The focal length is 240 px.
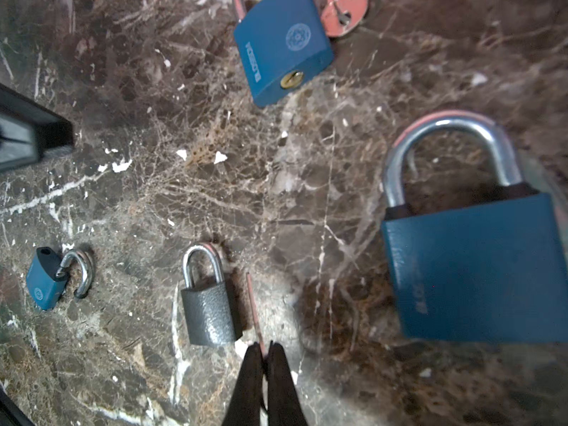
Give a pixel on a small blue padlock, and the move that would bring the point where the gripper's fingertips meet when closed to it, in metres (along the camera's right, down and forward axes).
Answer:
(45, 282), offset (-0.185, 0.000, 0.083)

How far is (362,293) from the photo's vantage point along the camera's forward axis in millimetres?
104

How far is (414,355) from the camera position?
9.7 centimetres

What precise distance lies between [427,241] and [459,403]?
60mm

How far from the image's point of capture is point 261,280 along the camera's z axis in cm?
12.1

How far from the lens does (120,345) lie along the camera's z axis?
16.1 cm

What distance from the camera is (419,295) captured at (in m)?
0.083

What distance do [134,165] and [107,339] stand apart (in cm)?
12.6

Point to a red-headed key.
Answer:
(343, 11)

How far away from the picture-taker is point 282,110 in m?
0.117

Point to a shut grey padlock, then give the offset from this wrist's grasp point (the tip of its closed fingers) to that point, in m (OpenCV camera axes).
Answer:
(209, 310), offset (-0.028, -0.006, 0.027)

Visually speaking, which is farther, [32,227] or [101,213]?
[32,227]

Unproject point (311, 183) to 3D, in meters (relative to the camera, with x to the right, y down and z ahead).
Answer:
(0.012, -0.012, 0.112)

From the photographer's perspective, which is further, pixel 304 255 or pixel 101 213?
pixel 101 213

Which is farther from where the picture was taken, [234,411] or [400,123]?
[400,123]

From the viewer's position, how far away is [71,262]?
184 mm

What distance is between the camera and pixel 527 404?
0.086 meters

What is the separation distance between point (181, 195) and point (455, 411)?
156mm

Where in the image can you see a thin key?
(252,306)

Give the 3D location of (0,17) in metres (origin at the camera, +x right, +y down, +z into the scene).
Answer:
(-0.296, -0.192, 0.228)

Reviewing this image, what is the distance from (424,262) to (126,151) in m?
0.182
